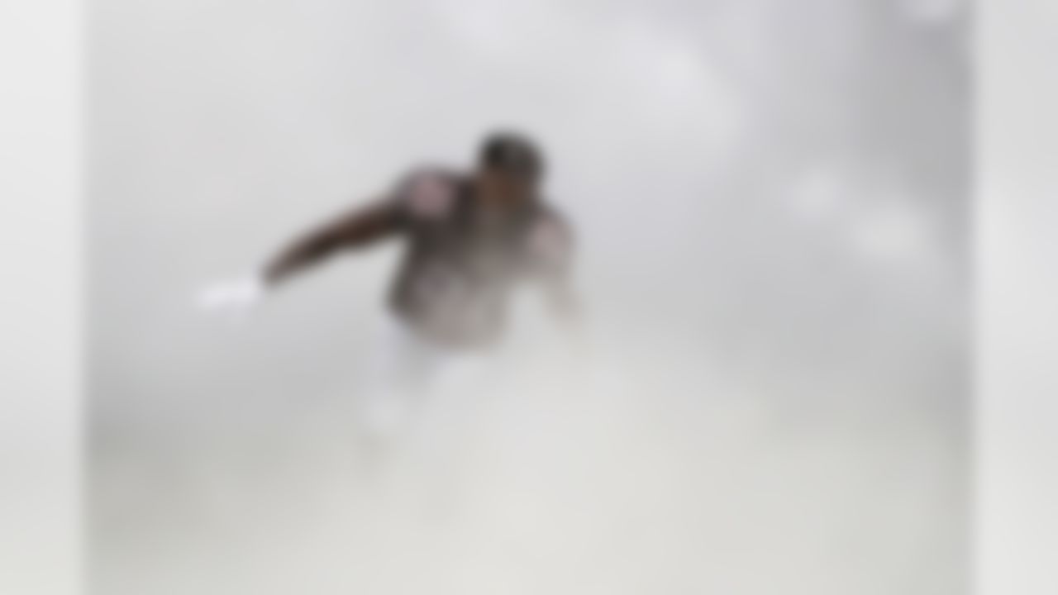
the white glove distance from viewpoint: 14.1 ft.
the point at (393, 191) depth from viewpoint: 14.3 ft.
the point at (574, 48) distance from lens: 14.5 ft.
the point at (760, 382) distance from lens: 14.9 ft.
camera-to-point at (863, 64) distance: 15.0 ft.
